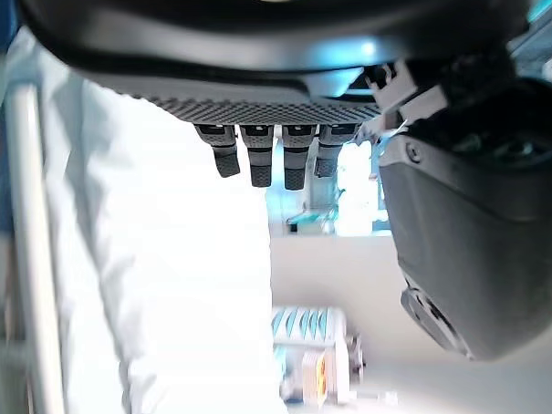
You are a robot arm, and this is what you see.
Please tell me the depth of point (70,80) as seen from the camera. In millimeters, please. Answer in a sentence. I'd estimate 362 mm.
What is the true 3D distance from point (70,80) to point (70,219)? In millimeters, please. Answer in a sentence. I'd say 173 mm.
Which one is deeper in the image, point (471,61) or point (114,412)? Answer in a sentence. Point (114,412) is deeper.
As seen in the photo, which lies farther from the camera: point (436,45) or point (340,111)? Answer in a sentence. The farther one is point (340,111).
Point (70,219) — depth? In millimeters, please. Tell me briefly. Close to 368 mm.
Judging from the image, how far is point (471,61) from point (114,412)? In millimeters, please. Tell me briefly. Around 535 mm, point to point.
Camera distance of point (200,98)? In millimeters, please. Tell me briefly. Depth: 68 mm.
